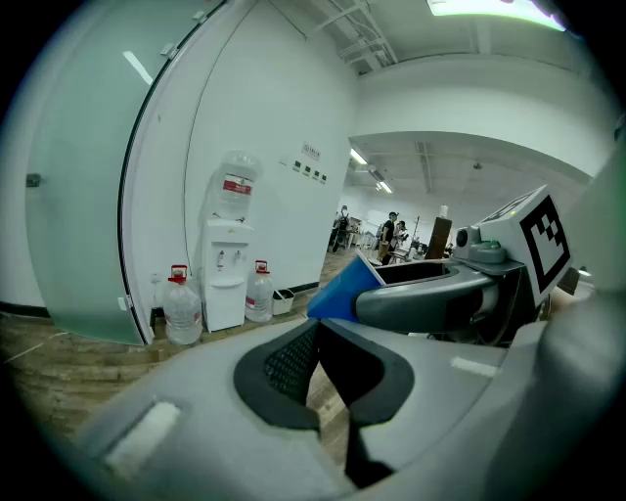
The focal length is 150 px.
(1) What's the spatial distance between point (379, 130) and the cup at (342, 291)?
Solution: about 2.05 m
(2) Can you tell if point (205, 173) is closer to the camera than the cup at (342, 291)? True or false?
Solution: false
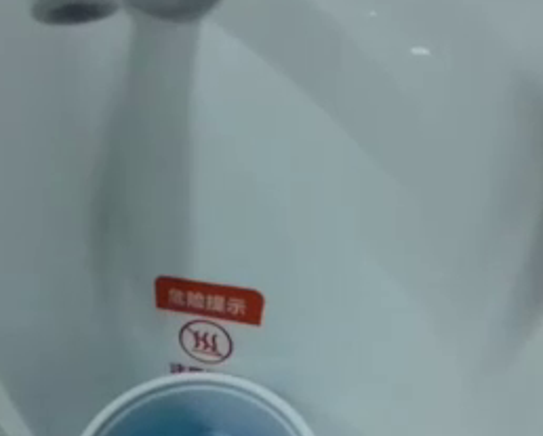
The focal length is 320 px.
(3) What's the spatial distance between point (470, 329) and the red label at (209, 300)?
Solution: about 0.08 m
